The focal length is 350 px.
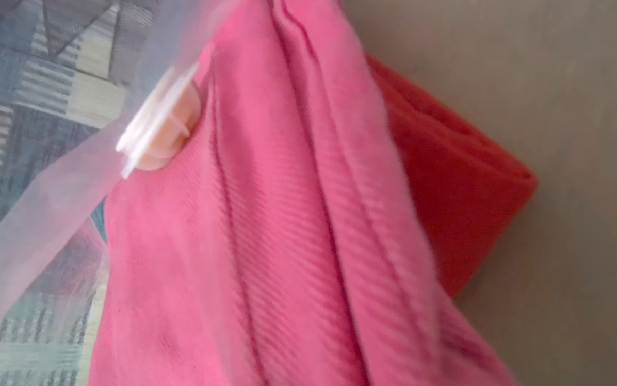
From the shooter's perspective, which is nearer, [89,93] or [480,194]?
[480,194]

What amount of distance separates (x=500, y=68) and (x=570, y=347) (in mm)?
90

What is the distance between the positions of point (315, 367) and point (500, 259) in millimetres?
78

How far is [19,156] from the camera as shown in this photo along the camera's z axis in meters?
0.530

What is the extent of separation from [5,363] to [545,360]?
65.7 centimetres

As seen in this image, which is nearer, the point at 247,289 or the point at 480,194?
the point at 247,289

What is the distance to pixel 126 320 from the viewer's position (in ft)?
0.502

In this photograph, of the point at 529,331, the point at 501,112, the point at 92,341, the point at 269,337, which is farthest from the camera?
the point at 92,341

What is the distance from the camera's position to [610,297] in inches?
3.37

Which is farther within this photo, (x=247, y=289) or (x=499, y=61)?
(x=499, y=61)

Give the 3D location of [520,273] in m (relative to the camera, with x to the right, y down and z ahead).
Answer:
(0.066, 0.024, 0.106)

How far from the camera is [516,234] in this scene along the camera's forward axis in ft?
0.361

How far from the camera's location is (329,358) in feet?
0.212

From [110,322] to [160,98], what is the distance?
4.75 inches

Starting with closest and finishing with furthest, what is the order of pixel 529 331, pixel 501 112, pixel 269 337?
pixel 269 337, pixel 529 331, pixel 501 112

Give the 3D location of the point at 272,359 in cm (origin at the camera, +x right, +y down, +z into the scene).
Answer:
(-0.8, 3.4, 7.2)

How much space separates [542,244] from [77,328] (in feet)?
2.081

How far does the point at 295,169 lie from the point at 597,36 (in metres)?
0.098

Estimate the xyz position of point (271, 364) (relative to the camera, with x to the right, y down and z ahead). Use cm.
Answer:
(-0.8, 3.4, 7.1)

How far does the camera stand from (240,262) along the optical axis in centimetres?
8.1

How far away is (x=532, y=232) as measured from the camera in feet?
0.348

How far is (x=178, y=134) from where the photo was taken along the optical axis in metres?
0.121

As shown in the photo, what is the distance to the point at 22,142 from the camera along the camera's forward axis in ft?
1.755
